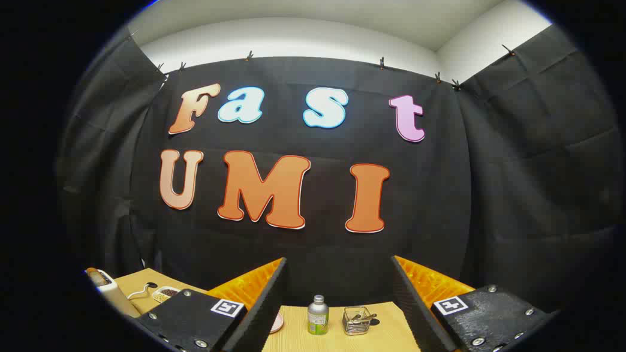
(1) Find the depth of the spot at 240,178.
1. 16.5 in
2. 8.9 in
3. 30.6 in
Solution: 3
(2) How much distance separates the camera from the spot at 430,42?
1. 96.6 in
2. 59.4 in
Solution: 2
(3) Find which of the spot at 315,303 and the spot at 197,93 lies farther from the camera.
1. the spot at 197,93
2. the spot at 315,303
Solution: 1
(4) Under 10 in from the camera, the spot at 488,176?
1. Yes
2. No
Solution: 2
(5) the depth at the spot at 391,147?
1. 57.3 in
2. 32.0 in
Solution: 2
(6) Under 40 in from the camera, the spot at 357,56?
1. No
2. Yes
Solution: 1
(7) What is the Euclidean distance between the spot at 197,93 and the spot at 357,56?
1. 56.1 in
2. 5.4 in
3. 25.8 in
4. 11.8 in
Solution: 1
